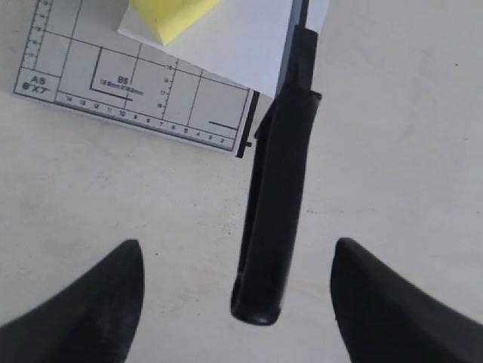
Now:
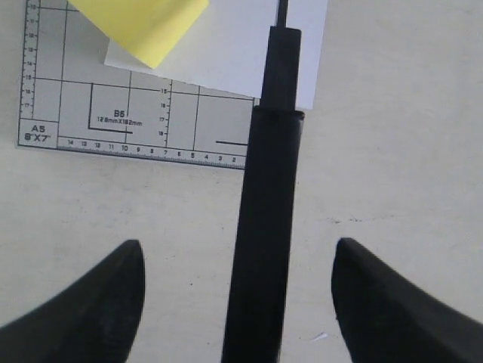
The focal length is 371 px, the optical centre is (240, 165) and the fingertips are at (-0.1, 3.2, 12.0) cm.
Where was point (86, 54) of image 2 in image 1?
[100, 19]
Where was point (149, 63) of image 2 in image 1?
[163, 38]
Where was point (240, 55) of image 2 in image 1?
[243, 49]
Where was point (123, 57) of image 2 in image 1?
[137, 29]
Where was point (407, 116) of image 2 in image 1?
[367, 125]
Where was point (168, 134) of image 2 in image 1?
[166, 107]
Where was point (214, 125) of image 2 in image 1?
[210, 106]
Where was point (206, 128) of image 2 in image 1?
[202, 108]
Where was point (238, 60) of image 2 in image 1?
[241, 52]
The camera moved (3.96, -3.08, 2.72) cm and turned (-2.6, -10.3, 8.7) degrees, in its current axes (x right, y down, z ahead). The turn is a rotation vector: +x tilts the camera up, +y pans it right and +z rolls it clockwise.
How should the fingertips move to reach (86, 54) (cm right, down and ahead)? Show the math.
Match in image 1: (100, 19)
Lens distortion: small
With the camera's turn undone = (100, 19) rotated by (2.6, 10.3, -8.7) degrees = (150, 25)
Shift in x = 150 - 86 = 64 px
Pixels from centre = 150 - 240 = -90 px
Depth = (focal length · move right - pixels from centre · move ahead) / shift = (371 · 3.96 - (-90) · 2.72) / 64 = (1469.16 - (-244.8)) / 64 = 1713.96 / 64 = 26.8 cm
Right of the camera ≈ -11.0 cm
Down from the camera ≈ -7.9 cm
From the fingertips = (right, down, depth) - fingertips = (-11.0, -7.9, 26.8) - (-0.1, 3.2, 12.0) = (-10.9, -11.1, 14.8) cm
Between the fingers? no
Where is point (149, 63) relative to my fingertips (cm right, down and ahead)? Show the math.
Match in image 1: (163, 38)
Lens distortion: small
With the camera's turn undone = (163, 38) rotated by (2.6, 10.3, -8.7) degrees = (211, 30)
Shift in x = 211 - 149 = 62 px
Pixels from centre = 211 - 240 = -29 px
Depth = (focal length · move right - pixels from centre · move ahead) / shift = (371 · 3.96 - (-29) · 2.72) / 62 = (1469.16 - (-78.88)) / 62 = 1548.04 / 62 = 25.0 cm
Right of the camera = (x - centre x) · depth / focal length = (149 - 240) · 25.0 / 371 = -6.1 cm
Down from the camera = (y - centre y) · depth / focal length = (63 - 165) · 25.0 / 371 = -6.9 cm
From the fingertips = (right, down, depth) - fingertips = (-6.1, -6.9, 25.0) - (-0.1, 3.2, 12.0) = (-6.0, -10.1, 13.0) cm
Between the fingers? no
